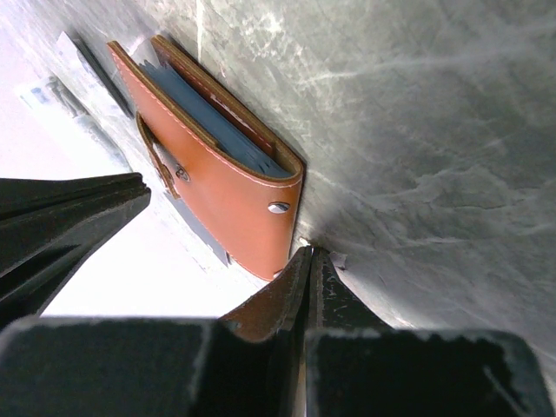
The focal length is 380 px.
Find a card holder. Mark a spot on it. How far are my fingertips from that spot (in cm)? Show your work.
Where the fingertips would meet: pixel (314, 254), depth: about 14.9 cm
Card holder: pixel (242, 201), depth: about 12.8 cm
Ahead = object depth - fingertip depth = 12.8 - 14.9 = -2.1 cm
Right of the fingertips: about -2.4 cm
Down from the fingertips: about -2.0 cm
Total distance = sqrt(ahead^2 + right^2 + down^2) = sqrt((-2.1)^2 + (-2.4)^2 + (-2.0)^2) = 3.8 cm
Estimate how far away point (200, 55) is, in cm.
11.5
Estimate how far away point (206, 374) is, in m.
0.032
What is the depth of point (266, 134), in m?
0.110
